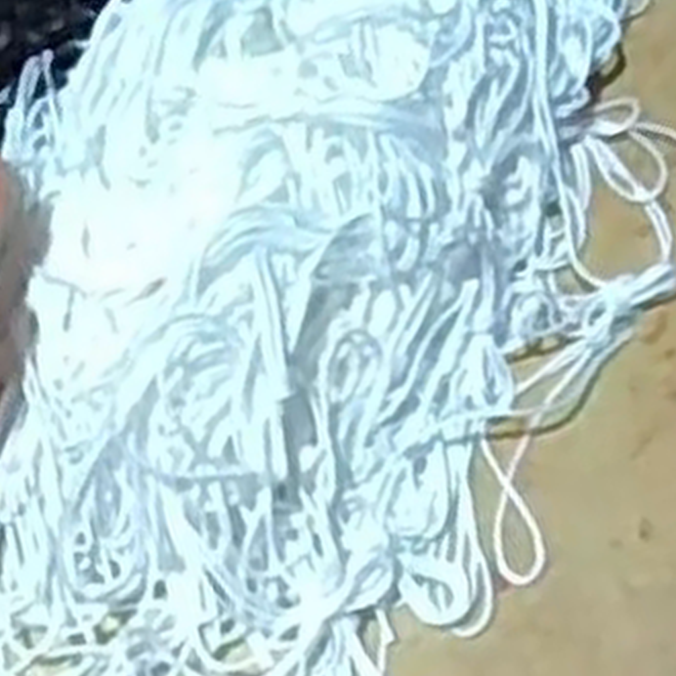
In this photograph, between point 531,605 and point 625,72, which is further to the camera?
point 625,72

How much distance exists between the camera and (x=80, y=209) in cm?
33.5

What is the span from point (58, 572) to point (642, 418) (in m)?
0.128

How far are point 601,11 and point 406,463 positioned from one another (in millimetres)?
121

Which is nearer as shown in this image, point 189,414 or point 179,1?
point 189,414

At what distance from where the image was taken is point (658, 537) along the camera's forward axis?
1.088ft

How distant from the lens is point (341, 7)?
33.1 centimetres

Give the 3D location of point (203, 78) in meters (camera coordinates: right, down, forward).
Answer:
(-0.028, -0.055, 0.333)

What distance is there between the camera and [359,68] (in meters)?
0.326

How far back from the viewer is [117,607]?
32.1cm

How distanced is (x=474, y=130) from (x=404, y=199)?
25 millimetres

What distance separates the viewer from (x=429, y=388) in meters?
0.335

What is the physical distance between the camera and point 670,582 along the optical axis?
0.328 m

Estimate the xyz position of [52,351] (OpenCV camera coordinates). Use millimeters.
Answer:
(-60, 3, 333)

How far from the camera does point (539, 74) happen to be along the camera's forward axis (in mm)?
349

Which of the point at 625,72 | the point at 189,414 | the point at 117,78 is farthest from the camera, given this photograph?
the point at 625,72

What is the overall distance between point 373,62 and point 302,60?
0.015 m

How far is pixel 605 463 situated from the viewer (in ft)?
1.112

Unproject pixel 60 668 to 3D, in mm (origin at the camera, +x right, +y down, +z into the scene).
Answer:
(-56, 67, 321)

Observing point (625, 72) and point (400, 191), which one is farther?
point (625, 72)

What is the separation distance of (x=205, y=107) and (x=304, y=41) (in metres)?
0.025

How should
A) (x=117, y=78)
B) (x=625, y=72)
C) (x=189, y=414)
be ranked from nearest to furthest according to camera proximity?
(x=189, y=414) → (x=117, y=78) → (x=625, y=72)
